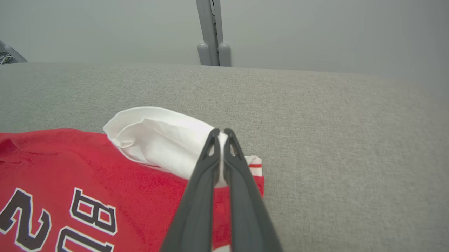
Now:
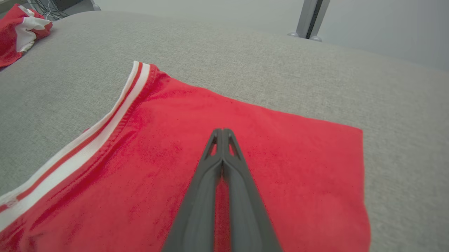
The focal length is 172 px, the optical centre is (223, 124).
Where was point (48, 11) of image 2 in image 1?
out of view
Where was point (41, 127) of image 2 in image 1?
out of view
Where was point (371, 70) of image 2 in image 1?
[219, 101]
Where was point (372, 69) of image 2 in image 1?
[221, 99]
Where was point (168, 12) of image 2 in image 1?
[75, 40]
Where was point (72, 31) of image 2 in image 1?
out of view
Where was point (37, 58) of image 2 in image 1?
out of view
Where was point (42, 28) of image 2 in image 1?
out of view
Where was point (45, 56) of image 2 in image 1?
out of view
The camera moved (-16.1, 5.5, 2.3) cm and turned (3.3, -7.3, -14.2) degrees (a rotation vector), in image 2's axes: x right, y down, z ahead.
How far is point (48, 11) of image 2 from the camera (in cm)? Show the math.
Match in image 1: out of view, so can't triangulate
Estimated depth ≈ 127.3 cm
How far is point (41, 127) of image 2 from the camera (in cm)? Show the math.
Match in image 1: out of view, so can't triangulate
Estimated depth ≈ 17.7 cm
